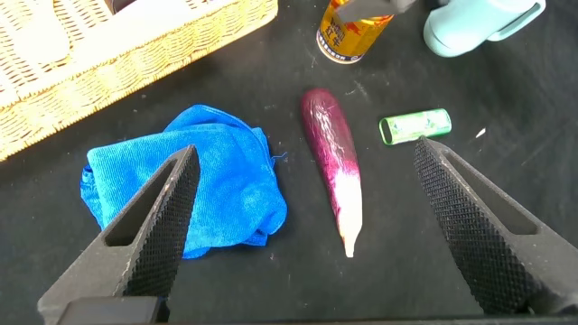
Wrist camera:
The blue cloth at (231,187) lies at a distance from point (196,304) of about 108mm.
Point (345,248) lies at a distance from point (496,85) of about 317mm.
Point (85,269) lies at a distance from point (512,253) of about 105mm.
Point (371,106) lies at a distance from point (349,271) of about 187mm.
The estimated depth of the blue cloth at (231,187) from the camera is 251mm.
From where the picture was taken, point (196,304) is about 254mm away.
